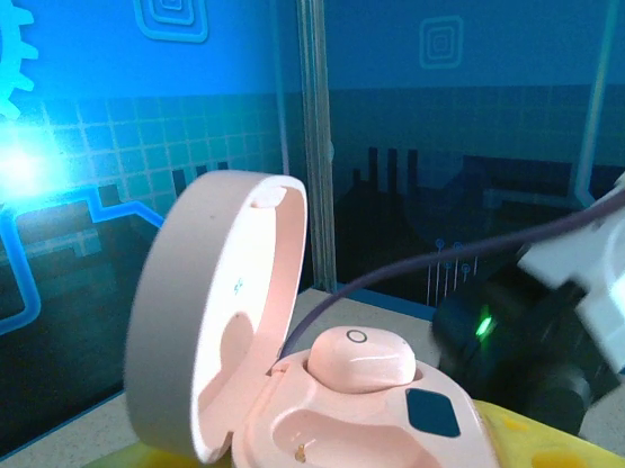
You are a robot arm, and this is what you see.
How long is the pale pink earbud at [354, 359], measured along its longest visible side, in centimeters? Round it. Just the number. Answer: 2
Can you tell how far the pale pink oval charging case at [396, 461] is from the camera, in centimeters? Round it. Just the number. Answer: 6
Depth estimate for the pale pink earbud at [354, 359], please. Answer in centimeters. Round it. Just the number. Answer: 8
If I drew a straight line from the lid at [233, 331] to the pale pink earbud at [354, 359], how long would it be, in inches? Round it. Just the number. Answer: 1
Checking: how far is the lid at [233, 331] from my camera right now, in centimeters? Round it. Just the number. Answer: 8
